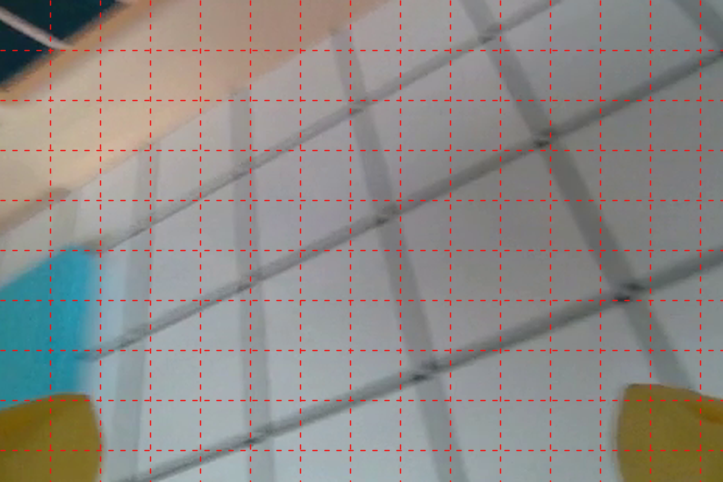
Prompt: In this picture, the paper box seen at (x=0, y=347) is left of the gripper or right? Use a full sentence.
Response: Compared with the jaws, the paper box seen at (x=0, y=347) is off to the left.

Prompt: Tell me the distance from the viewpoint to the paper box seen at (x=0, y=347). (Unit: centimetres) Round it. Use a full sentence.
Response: The scene depth at the paper box seen at (x=0, y=347) is 45 centimetres.

